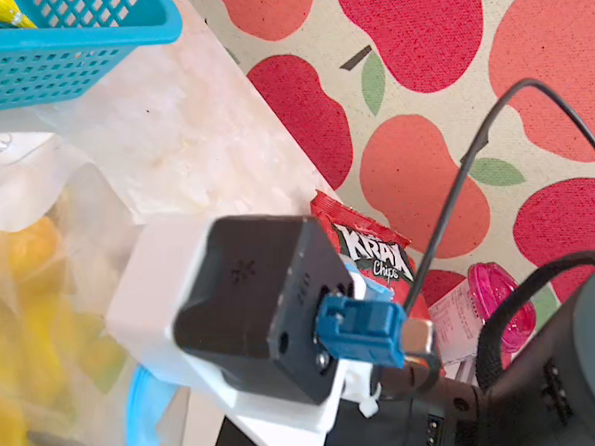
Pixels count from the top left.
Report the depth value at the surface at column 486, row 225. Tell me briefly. Seen from the camera, the surface at column 486, row 225 lies at a depth of 25.3in.
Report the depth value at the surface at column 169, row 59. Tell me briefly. Seen from the camera, the surface at column 169, row 59 lies at a depth of 22.4in.
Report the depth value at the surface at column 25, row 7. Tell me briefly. Seen from the camera, the surface at column 25, row 7 lies at a depth of 18.0in.
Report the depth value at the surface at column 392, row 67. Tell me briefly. Seen from the camera, the surface at column 392, row 67 lies at a depth of 25.0in.
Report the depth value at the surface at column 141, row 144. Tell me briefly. Seen from the camera, the surface at column 141, row 144 lies at a depth of 18.7in.
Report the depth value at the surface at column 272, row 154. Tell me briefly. Seen from the camera, the surface at column 272, row 154 lies at a depth of 23.7in.
